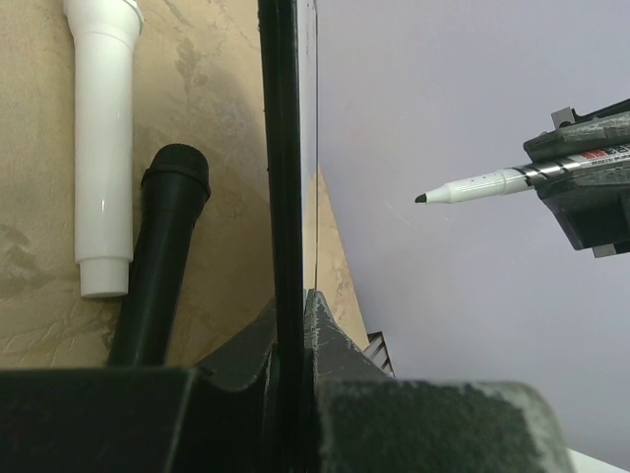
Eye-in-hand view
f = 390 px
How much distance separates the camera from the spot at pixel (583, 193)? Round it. Roughly 0.14 metres.
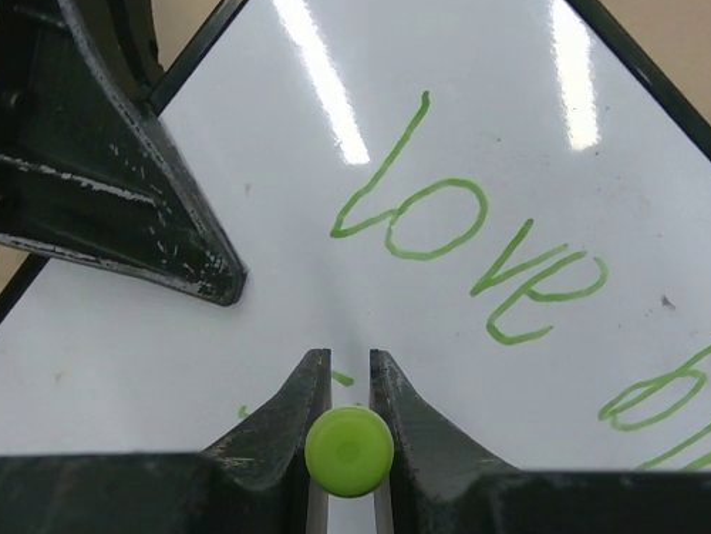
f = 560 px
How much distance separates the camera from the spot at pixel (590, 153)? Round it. Roughly 0.17 metres.
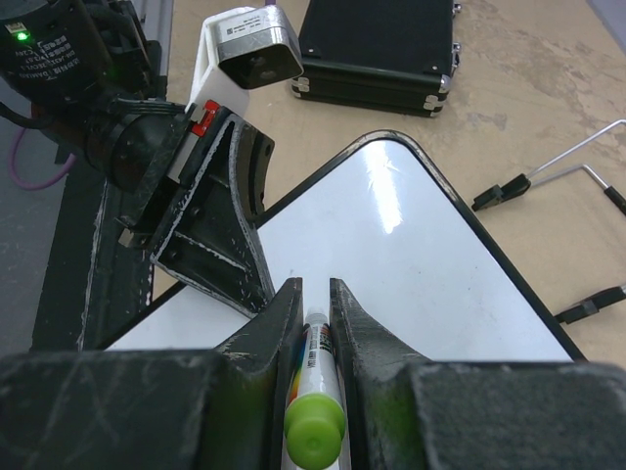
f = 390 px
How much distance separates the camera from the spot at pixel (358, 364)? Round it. Roughly 0.07 metres.
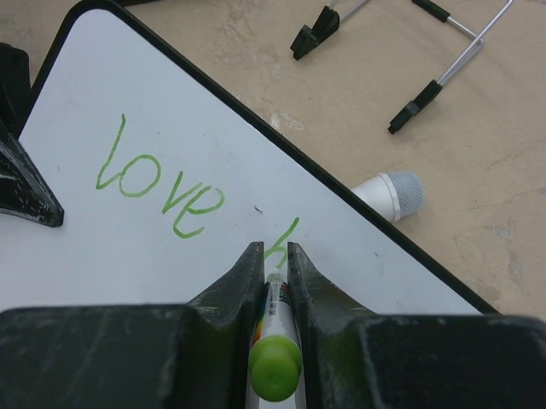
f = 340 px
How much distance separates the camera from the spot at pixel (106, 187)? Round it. Roughly 0.20 metres.
